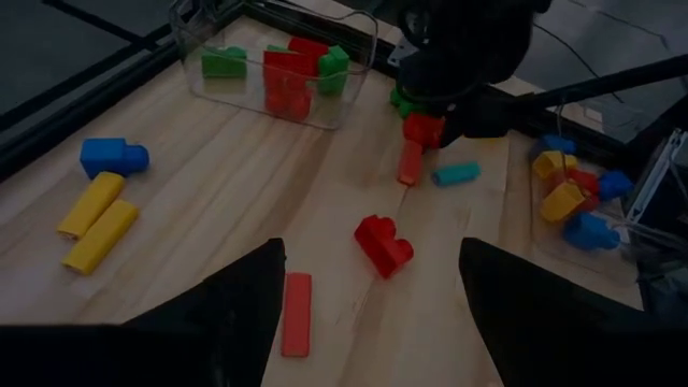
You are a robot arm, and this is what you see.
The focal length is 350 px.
Which way, up or down in the image, would the red block at x=384, y=244 have to slide to end up at the red bar? down
is the red block at x=384, y=244 less than 0.68 in across
(Y/N) N
